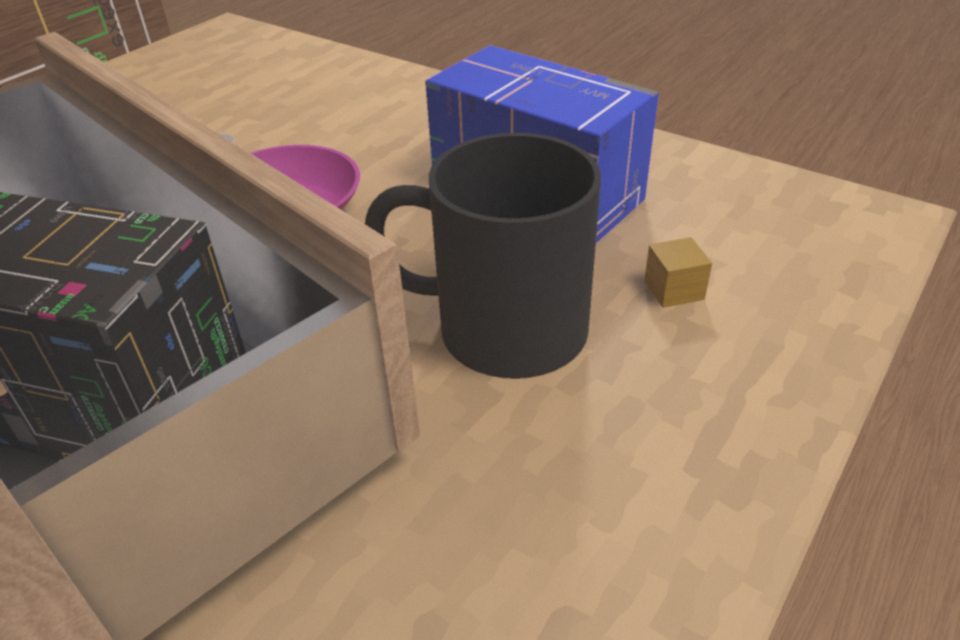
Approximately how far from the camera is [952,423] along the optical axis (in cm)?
155.4

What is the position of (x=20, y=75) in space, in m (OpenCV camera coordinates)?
(-0.448, -0.238, 0.761)

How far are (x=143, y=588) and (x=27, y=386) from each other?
0.095 m

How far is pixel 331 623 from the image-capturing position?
0.290m

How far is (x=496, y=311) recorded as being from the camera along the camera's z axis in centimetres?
35.5

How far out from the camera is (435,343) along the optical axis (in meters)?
0.403

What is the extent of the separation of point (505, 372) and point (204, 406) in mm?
169

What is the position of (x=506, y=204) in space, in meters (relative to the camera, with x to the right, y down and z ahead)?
(0.014, -0.060, 0.404)

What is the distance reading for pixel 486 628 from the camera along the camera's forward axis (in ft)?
0.940

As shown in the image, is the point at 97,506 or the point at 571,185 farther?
the point at 571,185

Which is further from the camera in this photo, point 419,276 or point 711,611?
point 419,276

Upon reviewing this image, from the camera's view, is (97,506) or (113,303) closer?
(97,506)

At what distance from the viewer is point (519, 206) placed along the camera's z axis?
1.326ft

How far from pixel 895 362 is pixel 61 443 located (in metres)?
1.736

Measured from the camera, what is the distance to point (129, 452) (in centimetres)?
23.0

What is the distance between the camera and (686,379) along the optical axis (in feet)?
1.242

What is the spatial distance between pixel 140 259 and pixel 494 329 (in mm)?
154
